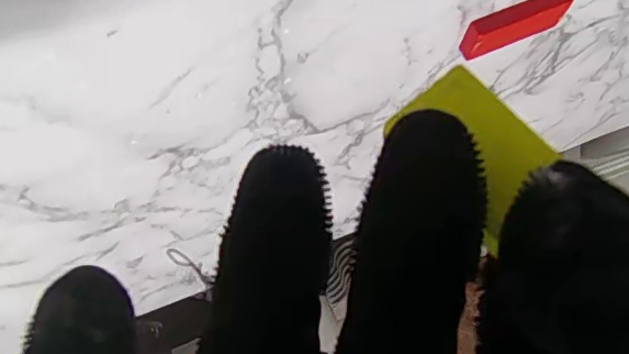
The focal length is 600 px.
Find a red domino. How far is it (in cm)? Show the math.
Position in the image: (530, 17)
Edge pixels: (460, 44), (572, 1)
Size in the image = sqrt((572 - 460)**2 + (44 - 1)**2) = 120 px
Real size ~ 4.7 cm
Depth = focal length * real size / size in the image = 600 * 4.7 / 120 = 23.5 cm
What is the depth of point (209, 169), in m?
0.266
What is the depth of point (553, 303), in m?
0.074
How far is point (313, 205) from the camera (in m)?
0.113
